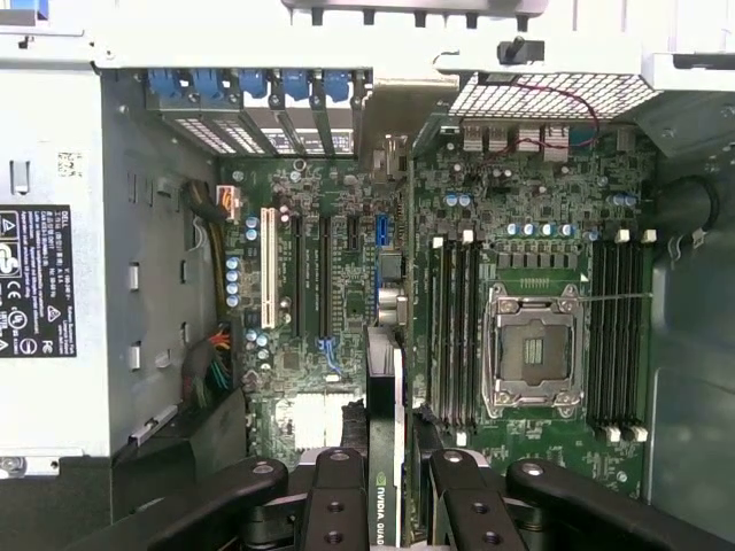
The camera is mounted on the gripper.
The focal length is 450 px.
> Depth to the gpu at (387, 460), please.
5.1 in
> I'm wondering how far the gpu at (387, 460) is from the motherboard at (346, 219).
9.0 in
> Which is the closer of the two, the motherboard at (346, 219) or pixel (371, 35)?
pixel (371, 35)
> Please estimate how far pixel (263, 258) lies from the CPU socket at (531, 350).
8.3 in
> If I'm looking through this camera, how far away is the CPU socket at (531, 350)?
13.4 in
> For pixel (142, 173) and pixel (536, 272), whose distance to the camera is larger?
pixel (536, 272)
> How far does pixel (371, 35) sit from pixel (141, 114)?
4.7 in
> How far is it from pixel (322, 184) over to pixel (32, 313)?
7.9 in
